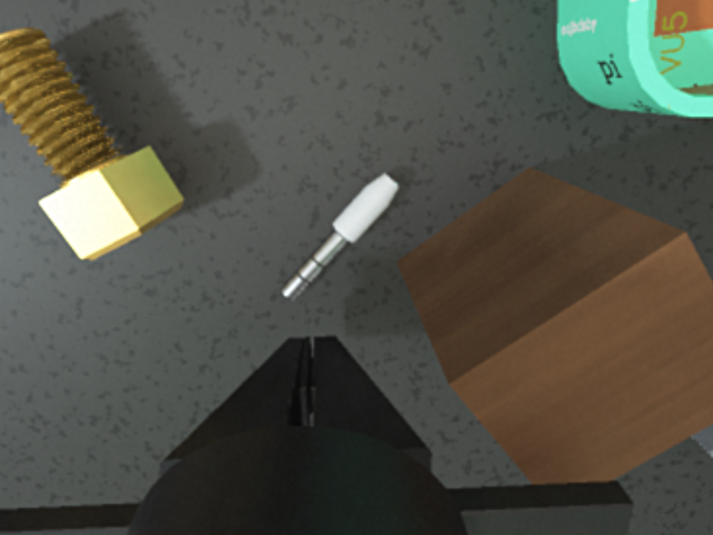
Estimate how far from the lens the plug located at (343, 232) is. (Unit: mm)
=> Maybe 146 millimetres.
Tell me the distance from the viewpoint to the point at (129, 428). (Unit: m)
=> Roughly 0.181 metres.
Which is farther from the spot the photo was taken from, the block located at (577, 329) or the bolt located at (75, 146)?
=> The farther one is the bolt.
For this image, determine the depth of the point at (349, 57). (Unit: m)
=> It's about 0.134 metres away.
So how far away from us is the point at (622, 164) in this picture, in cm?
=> Roughly 15.4 centimetres from the viewpoint.
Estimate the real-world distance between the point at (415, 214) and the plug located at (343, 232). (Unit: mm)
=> About 27 millimetres.
